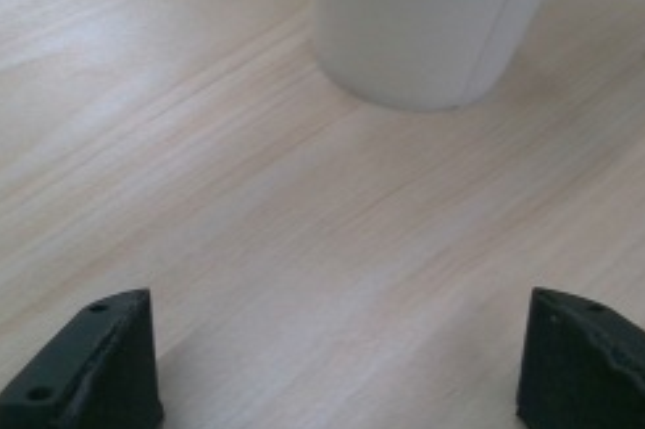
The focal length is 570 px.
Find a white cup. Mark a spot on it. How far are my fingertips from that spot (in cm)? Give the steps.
Where the fingertips would meet: at (336, 325), depth: about 11.2 cm
White cup: at (425, 35), depth: about 12.4 cm
Ahead = object depth - fingertip depth = 12.4 - 11.2 = 1.2 cm
Right of the fingertips: about 2.1 cm
Down from the fingertips: about -6.2 cm
Distance = sqrt(ahead^2 + right^2 + down^2) = sqrt(1.2^2 + 2.1^2 + (-6.2)^2) = 6.7 cm
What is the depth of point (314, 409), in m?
0.10
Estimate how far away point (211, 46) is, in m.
0.16
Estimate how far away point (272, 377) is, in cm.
10.8
